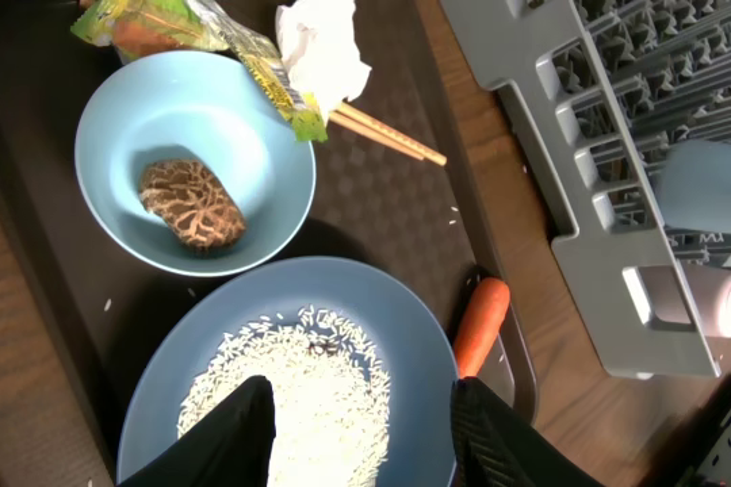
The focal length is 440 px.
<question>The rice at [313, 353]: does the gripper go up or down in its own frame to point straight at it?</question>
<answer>down</answer>
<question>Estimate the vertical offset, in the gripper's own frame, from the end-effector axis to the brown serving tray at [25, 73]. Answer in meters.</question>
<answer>up 0.052 metres</answer>
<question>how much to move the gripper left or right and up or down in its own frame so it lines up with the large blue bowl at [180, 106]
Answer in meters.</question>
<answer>left 0.107 metres; up 0.033 metres</answer>
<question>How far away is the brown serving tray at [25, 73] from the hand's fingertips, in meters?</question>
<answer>about 0.265 metres</answer>
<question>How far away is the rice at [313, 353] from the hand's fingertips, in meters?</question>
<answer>about 0.206 metres</answer>
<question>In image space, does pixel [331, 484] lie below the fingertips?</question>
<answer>yes</answer>
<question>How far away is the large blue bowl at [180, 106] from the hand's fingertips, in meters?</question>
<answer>about 0.222 metres</answer>
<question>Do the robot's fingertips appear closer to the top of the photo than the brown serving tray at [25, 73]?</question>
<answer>no</answer>
